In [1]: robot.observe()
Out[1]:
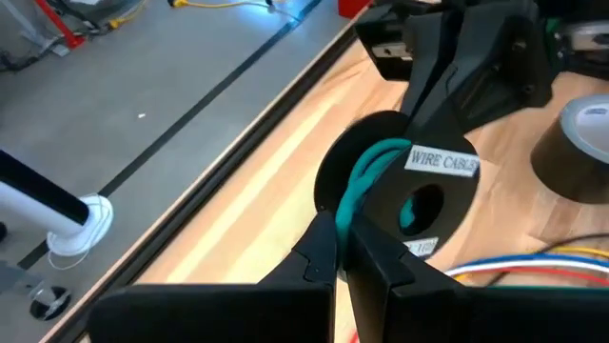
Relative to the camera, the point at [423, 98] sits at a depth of 157mm.
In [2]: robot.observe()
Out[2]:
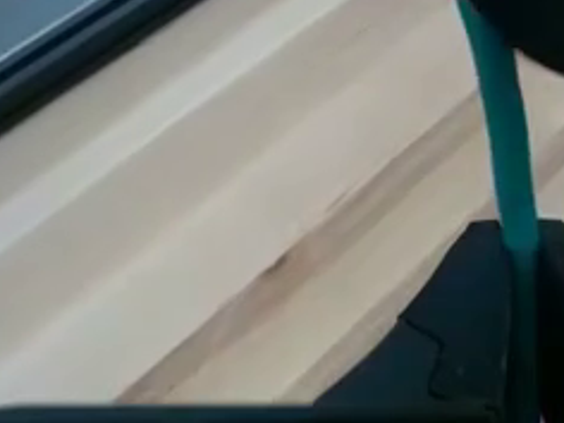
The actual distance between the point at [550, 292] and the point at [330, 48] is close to 313mm.
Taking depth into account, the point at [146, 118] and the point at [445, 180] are 145mm apart.
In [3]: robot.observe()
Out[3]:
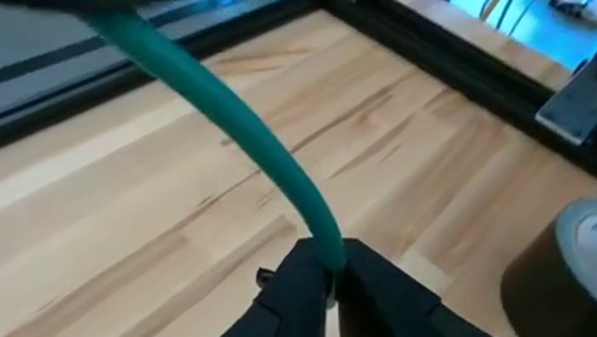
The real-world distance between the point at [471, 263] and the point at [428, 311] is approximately 344mm.
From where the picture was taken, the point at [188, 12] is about 2177mm away.
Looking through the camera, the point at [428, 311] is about 72mm away.
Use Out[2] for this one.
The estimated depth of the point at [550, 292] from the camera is 84mm.
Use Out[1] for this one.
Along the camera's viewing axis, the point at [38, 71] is 2347mm out.
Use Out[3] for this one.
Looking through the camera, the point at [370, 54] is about 575mm away.
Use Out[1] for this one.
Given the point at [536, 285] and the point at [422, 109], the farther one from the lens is the point at [536, 285].
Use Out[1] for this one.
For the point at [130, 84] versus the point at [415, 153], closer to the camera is the point at [415, 153].
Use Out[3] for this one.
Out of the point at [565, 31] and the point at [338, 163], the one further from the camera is the point at [565, 31].
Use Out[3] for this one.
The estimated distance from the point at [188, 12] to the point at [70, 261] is 2031mm.
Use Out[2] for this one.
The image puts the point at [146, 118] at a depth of 382mm.
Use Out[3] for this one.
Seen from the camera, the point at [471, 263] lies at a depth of 391mm.
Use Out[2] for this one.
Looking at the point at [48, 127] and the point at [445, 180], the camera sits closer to the point at [445, 180].
